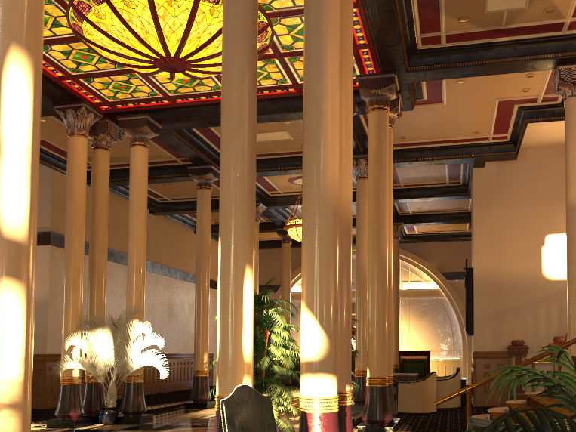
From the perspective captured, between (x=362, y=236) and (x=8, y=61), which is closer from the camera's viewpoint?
(x=8, y=61)

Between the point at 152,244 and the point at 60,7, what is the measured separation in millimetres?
12677

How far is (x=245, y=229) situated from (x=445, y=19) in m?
5.52

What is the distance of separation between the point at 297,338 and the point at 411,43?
19096 millimetres

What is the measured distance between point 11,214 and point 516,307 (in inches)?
571

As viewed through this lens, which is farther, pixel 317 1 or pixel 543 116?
pixel 543 116

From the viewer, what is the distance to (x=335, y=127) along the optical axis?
6351 millimetres

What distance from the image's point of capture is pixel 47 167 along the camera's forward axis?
1688 cm

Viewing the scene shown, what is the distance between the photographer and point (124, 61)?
1049 centimetres

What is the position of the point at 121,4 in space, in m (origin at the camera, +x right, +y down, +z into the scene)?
(-2.22, -2.73, 9.24)

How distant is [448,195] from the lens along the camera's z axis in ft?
63.9

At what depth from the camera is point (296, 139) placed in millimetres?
15466

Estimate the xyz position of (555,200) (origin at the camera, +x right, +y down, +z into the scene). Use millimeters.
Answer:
(6473, -369, 15918)

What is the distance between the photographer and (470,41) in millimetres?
10776

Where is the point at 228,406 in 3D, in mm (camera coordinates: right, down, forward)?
(-392, 1298, 4369)

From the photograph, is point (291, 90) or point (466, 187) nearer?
point (291, 90)

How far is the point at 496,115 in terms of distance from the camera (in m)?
13.9

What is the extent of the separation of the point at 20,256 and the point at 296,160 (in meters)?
13.9

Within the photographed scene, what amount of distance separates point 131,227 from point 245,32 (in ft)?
22.8

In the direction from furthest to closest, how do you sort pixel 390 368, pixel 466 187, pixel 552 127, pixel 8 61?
pixel 466 187 > pixel 552 127 > pixel 390 368 > pixel 8 61

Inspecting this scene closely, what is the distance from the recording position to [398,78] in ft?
37.5

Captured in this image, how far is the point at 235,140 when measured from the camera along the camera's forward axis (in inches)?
255

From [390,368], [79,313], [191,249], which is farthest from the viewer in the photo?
[191,249]
